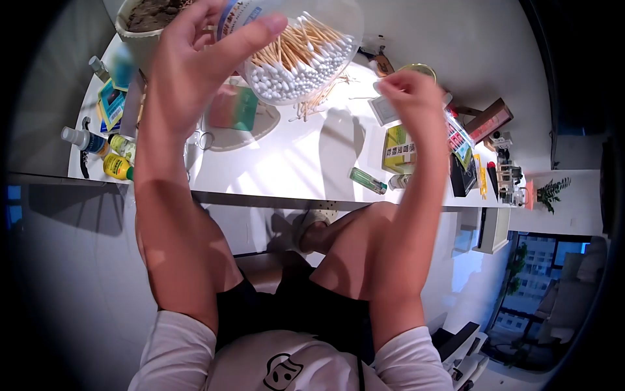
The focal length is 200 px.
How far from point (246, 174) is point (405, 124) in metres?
0.232

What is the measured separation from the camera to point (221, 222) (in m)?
0.608

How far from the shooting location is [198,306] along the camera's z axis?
0.161 meters

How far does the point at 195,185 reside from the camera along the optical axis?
10.41 inches

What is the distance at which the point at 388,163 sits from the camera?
0.384 m

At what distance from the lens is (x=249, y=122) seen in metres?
0.291

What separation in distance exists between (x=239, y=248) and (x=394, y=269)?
1.771 feet

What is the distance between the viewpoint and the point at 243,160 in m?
0.294

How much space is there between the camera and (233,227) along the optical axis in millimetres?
622

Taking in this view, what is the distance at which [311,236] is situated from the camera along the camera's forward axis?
61.9 centimetres

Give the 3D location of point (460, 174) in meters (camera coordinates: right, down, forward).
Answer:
(0.425, -0.038, 0.458)

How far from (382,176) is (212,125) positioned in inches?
12.78

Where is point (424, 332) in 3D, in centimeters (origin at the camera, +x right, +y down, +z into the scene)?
(14.0, 17.8, 16.9)

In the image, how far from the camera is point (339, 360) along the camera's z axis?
0.187m

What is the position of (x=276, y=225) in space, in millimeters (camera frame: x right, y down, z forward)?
(-124, 130, 682)
